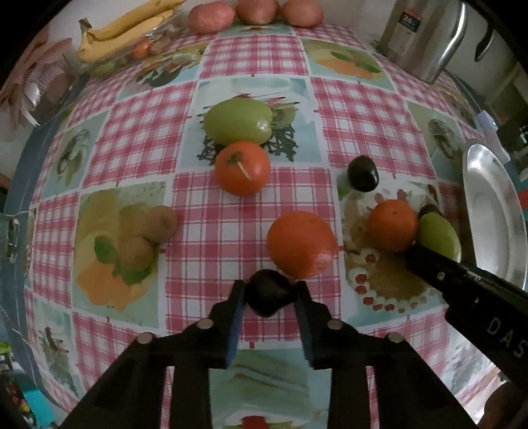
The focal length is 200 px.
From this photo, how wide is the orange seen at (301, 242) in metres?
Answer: 0.037
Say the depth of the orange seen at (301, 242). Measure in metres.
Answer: 0.104
